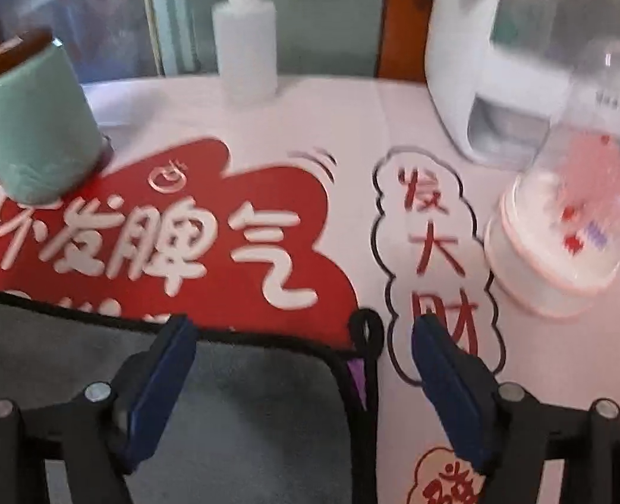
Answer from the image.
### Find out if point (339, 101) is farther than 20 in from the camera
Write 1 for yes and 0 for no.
0

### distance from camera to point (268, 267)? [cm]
23.3 cm

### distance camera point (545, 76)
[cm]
20.3 cm

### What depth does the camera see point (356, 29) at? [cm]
39.1 cm

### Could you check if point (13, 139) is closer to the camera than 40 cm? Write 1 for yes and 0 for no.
1

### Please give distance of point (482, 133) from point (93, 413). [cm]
32.3 cm

